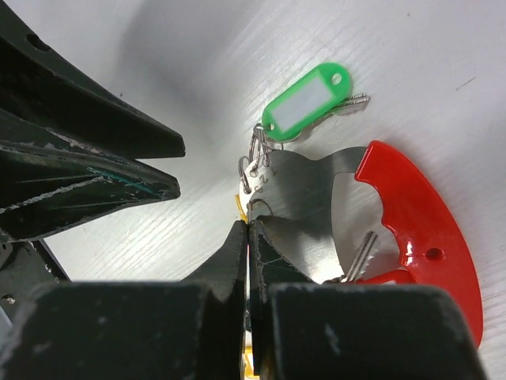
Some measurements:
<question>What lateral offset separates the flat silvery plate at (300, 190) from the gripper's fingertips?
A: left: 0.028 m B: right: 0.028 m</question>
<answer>B: right: 0.028 m</answer>
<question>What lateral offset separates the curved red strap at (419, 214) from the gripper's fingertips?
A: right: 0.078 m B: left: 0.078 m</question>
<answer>A: right: 0.078 m</answer>
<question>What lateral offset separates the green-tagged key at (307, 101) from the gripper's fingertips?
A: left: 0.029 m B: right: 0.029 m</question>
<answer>B: right: 0.029 m</answer>
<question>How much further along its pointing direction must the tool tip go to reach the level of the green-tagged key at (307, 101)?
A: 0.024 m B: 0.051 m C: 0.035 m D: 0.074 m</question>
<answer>B: 0.051 m</answer>
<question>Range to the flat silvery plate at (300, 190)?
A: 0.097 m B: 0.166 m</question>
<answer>B: 0.166 m</answer>
